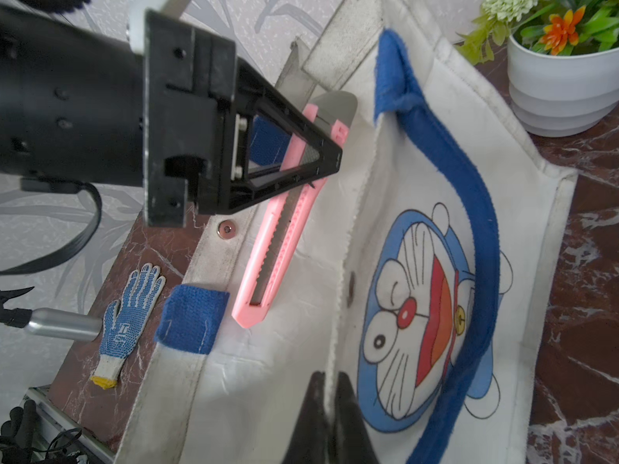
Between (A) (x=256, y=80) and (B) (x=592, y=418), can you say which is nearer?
(A) (x=256, y=80)

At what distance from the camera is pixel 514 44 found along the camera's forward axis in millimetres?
252

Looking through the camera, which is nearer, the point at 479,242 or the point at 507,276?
the point at 479,242

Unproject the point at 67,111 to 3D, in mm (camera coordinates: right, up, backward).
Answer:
(-86, 40, -100)

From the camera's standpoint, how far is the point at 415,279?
0.430 feet

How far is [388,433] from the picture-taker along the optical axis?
0.118 m

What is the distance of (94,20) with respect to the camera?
2.129ft

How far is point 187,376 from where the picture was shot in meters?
0.184

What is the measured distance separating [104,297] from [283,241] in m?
0.677

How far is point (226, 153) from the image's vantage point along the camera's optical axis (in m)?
0.119

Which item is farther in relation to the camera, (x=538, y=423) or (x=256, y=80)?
(x=538, y=423)

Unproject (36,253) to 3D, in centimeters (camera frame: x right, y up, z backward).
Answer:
(-62.7, -4.7, -65.2)

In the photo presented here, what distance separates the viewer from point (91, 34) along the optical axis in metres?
0.107

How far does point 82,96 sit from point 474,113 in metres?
0.203

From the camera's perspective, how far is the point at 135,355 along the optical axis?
1.674 ft

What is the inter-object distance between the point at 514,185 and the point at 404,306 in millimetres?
151

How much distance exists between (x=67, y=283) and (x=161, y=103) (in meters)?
0.825
